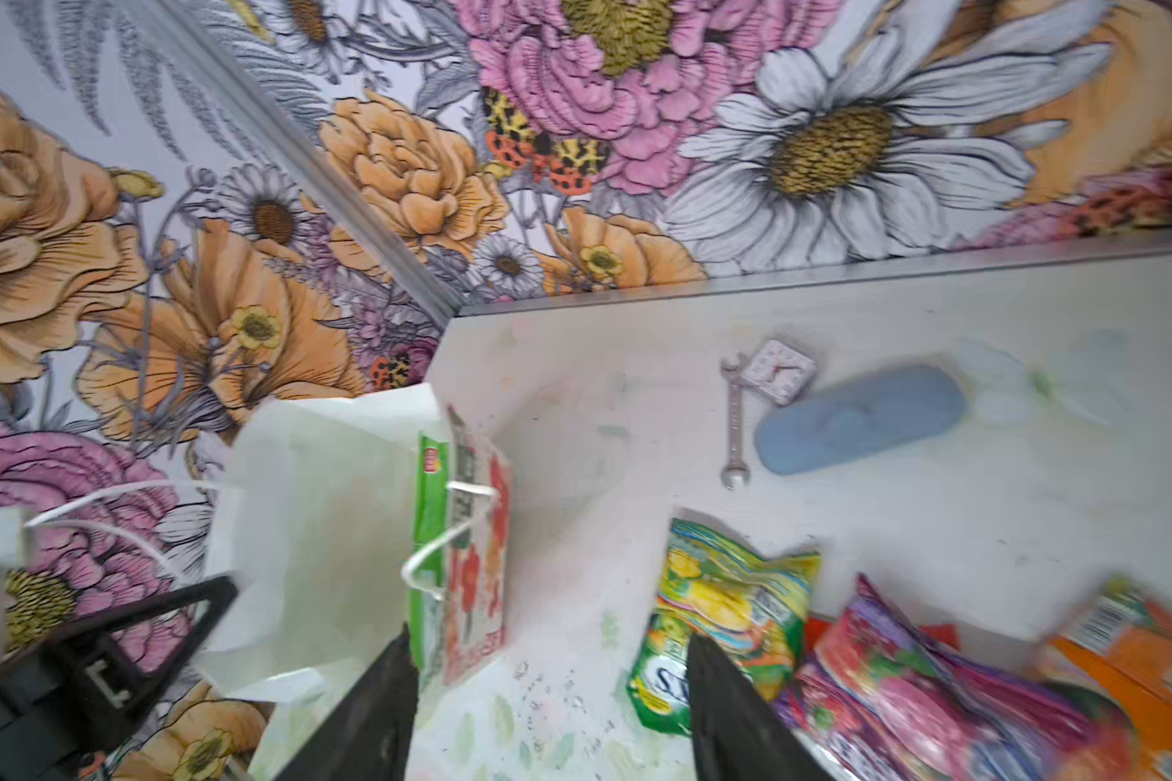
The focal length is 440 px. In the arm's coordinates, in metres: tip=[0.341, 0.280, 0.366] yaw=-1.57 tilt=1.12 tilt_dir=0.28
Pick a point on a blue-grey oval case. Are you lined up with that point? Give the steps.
Blue-grey oval case: at (898, 407)
Going straight down, the gripper lands at: (760, 702)
Gap right in the image ≈ 0.162 m
Gap up in the image ≈ 0.195 m
Image right, in the arm's axes = (cos(yaw), sin(yaw)) = (cos(-1.57), sin(-1.57)) = (0.001, -1.000)
Image up, in the arm's axes = (-sin(yaw), cos(yaw)) = (1.000, 0.001)
Move = gap right · image right + gap up · image up = 0.162 · (0.001, -1.000) + 0.195 · (1.000, 0.001) = (0.195, -0.162) m
New position = tip + move = (0.341, 0.280) + (0.195, -0.162) = (0.536, 0.118) m
Length of the move = √(0.195² + (-0.162)²) = 0.254 m
Lined up (within 0.02 m)? 0.254 ≥ 0.02, so no
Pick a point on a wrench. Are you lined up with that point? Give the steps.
Wrench: at (735, 473)
Going straight down, the gripper lands at: (760, 702)
Gap right in the image ≈ 0.022 m (as if seen from straight overhead; perspective puts the point's pixel left of the landing spot)
Gap up in the image ≈ 0.183 m
Image right, in the arm's axes = (cos(yaw), sin(yaw)) = (cos(-1.57), sin(-1.57)) = (0.001, -1.000)
Image up, in the arm's axes = (-sin(yaw), cos(yaw)) = (1.000, 0.001)
Move = gap right · image right + gap up · image up = 0.022 · (0.001, -1.000) + 0.183 · (1.000, 0.001) = (0.183, -0.022) m
New position = tip + move = (0.341, 0.280) + (0.183, -0.022) = (0.524, 0.258) m
Length of the move = √(0.183² + (-0.022)²) = 0.184 m
Lined up (within 0.02 m)? 0.184 ≥ 0.02, so no
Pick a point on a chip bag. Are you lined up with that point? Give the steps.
Chip bag: at (735, 595)
Going straight down, the gripper lands at: (760, 702)
Gap right in the image ≈ 0.002 m
Gap up in the image ≈ 0.069 m
Image right, in the arm's axes = (cos(yaw), sin(yaw)) = (cos(-1.57), sin(-1.57)) = (0.001, -1.000)
Image up, in the arm's axes = (-sin(yaw), cos(yaw)) = (1.000, 0.001)
Move = gap right · image right + gap up · image up = 0.002 · (0.001, -1.000) + 0.069 · (1.000, 0.001) = (0.069, -0.002) m
New position = tip + move = (0.341, 0.280) + (0.069, -0.002) = (0.410, 0.278) m
Length of the move = √(0.069² + (-0.002)²) = 0.069 m
Lined up (within 0.02 m)? 0.069 ≥ 0.02, so no
